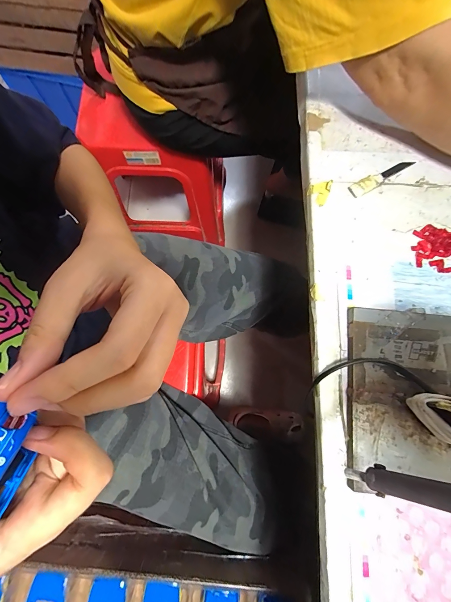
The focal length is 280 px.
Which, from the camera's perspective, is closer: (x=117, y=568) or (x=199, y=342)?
(x=117, y=568)

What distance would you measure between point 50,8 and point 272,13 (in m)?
0.802

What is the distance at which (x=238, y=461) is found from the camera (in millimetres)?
461

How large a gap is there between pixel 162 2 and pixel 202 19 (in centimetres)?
4.8

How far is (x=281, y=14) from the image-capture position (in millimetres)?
256

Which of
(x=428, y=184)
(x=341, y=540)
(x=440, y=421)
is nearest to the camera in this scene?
(x=440, y=421)

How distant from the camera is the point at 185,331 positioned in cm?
51.2

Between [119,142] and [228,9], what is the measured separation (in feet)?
1.213

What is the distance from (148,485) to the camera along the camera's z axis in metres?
0.388

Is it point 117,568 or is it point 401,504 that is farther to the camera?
point 117,568

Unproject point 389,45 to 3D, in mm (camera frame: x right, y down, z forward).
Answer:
(135, -210, 230)

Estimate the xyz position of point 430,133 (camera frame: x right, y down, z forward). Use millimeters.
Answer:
(196, -160, 267)

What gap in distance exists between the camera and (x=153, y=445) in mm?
410

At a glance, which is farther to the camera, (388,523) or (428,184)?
(428,184)

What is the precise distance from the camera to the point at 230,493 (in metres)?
0.412

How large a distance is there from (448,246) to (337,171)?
0.430 feet

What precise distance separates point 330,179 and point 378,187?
0.050 m

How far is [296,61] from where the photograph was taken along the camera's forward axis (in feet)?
0.898

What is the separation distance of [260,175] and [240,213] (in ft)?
0.533

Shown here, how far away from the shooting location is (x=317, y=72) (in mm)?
329

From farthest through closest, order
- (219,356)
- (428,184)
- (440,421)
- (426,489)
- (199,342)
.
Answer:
1. (219,356)
2. (199,342)
3. (428,184)
4. (440,421)
5. (426,489)

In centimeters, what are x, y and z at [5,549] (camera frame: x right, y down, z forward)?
(-9.5, 10.7, 12.1)

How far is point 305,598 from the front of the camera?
36.6 cm
